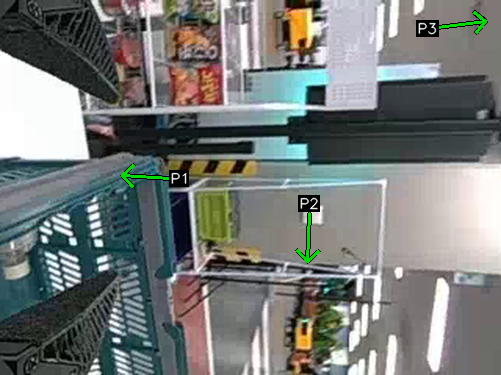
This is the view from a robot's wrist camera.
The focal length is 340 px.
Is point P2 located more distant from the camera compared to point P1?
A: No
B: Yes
B
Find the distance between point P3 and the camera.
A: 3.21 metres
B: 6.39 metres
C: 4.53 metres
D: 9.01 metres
A
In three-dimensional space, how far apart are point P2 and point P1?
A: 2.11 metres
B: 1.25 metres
A
